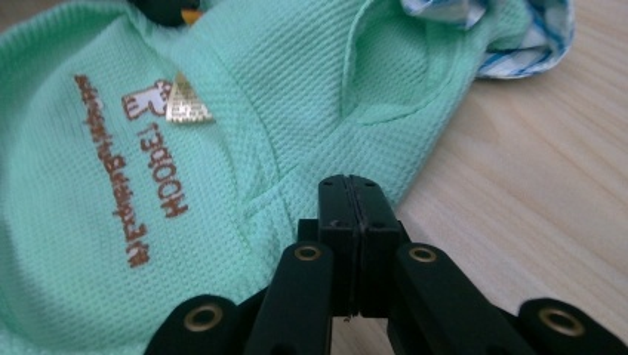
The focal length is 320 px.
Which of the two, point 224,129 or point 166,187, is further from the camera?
point 166,187

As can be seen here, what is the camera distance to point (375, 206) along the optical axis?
8.2cm

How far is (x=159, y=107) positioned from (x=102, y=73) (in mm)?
37

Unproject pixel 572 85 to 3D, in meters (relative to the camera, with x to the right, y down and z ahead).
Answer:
(0.109, -0.039, 0.133)

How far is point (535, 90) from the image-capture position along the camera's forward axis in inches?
5.26

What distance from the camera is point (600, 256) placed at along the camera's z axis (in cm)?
10.5

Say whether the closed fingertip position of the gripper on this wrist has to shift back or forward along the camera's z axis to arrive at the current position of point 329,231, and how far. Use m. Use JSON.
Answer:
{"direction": "back", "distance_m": 0.039}

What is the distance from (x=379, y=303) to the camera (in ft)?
0.245

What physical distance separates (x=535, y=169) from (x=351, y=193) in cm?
7.9

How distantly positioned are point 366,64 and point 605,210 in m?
0.098

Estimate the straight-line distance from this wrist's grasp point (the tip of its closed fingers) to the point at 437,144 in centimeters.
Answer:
4.8

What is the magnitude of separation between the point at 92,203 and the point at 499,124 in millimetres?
164

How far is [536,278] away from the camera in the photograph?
0.342 ft

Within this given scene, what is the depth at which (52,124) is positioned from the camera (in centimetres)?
14.2

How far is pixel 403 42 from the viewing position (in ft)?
0.425

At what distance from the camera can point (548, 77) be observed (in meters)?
0.136

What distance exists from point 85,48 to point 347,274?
168mm

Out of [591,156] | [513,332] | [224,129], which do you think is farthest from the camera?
[591,156]

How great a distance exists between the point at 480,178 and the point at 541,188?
0.021 metres

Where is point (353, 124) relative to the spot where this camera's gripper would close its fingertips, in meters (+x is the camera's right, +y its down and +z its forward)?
(0.005, -0.026, -0.003)

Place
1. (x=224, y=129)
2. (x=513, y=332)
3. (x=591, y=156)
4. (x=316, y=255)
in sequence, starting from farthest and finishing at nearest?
(x=591, y=156), (x=224, y=129), (x=316, y=255), (x=513, y=332)

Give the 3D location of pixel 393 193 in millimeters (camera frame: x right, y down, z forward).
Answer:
(25, 5, 100)

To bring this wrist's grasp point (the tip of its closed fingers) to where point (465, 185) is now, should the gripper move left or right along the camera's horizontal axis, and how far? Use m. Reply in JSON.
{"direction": "right", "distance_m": 0.048}

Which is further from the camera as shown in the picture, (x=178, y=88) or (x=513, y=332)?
(x=178, y=88)

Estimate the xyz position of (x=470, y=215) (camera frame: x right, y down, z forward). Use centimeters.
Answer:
(5.6, 1.3, 11.4)

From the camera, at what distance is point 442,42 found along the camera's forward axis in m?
0.128

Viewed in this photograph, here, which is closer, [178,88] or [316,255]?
[316,255]
